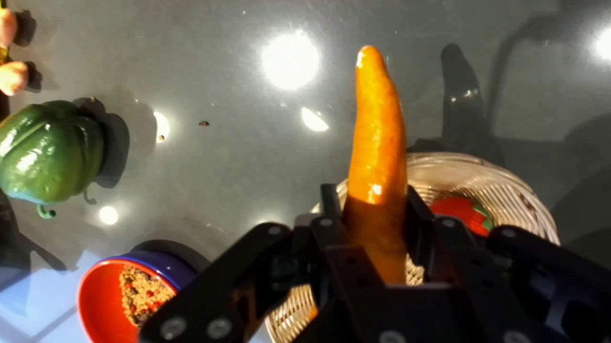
Which of pixel <404, 161> and pixel <180, 151> is the camera farther from? pixel <180, 151>
basket visible? Yes.
the camera and the carrot at <379, 128> less than 80 mm apart? Not visible? Then just say none. No.
